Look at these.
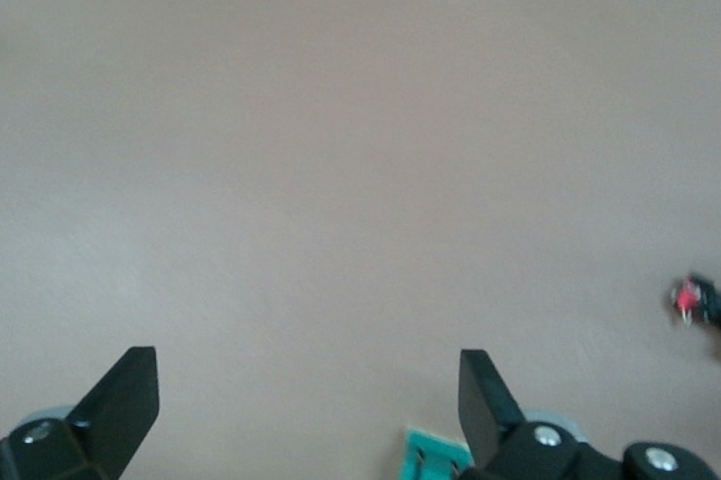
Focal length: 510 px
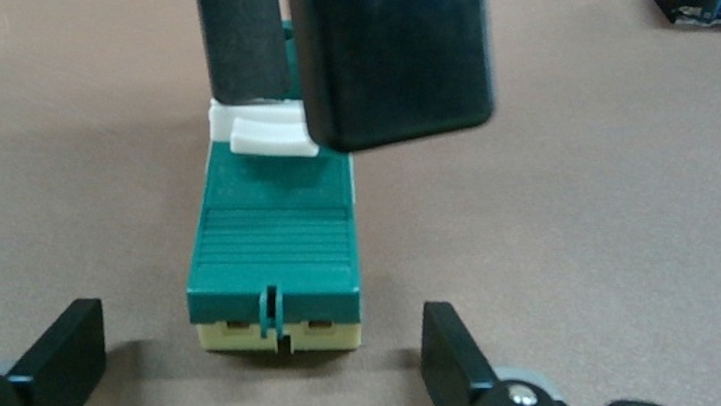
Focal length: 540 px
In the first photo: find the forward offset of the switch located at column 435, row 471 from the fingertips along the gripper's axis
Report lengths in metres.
0.133 meters from the fingertips.
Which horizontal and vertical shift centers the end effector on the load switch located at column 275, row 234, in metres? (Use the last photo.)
About 0.005 meters to the right and 0.035 meters up.
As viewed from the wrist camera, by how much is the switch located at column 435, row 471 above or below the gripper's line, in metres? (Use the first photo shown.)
That's 0.124 meters down, gripper frame.
